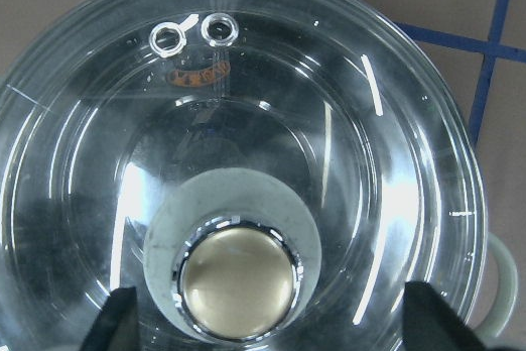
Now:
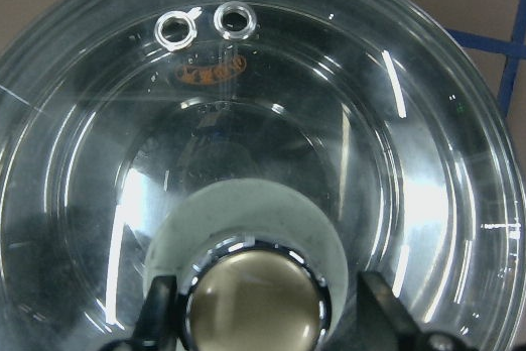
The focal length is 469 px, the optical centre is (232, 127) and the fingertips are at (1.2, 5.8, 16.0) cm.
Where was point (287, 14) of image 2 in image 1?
[270, 20]
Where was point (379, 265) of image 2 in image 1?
[359, 247]
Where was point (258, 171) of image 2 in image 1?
[246, 163]
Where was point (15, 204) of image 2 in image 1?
[26, 194]
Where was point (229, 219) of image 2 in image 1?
[216, 202]
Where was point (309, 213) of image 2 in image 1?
[287, 197]
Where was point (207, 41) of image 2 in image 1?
[198, 44]
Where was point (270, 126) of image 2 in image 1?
[258, 122]
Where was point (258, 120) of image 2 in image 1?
[246, 116]
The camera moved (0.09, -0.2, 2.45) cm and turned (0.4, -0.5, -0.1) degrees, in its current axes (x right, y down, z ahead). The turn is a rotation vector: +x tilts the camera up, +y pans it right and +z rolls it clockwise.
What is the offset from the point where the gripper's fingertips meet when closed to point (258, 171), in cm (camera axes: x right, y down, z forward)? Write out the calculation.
In image 1: (246, 163)
Lens distortion: small
Without the rotation = (246, 163) rotated by (-0.4, 0.5, 0.1) degrees = (250, 166)
Shift in x = 250 − 258 = -8 px, too small to triangulate
Estimated depth ≈ 22.5 cm
Right of the camera = (x − centre x) × depth / focal length = (258 − 232) × 22.5 / 469 = 1.2 cm
Down from the camera = (y − centre y) × depth / focal length = (171 − 127) × 22.5 / 469 = 2.1 cm
Offset = (right, down, depth) − fingertips = (1.2, 2.1, 22.5) − (1.2, 5.8, 16.0) = (0.0, -3.7, 6.5) cm
Between the fingers? no
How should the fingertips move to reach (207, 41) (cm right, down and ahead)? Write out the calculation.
In image 1: (198, 44)
Lens distortion: small
Without the rotation = (198, 44) rotated by (-0.4, 0.5, 0.1) degrees = (202, 47)
Shift in y = 47 − 41 = 6 px, too small to triangulate
Estimated depth ≈ 19.6 cm
Right of the camera = (x − centre x) × depth / focal length = (207 − 232) × 19.6 / 469 = -1.0 cm
Down from the camera = (y − centre y) × depth / focal length = (41 − 127) × 19.6 / 469 = -3.6 cm
Offset = (right, down, depth) − fingertips = (-1.0, -3.6, 19.6) − (1.2, 5.8, 16.0) = (-2.2, -9.4, 3.6) cm
Between the fingers? no
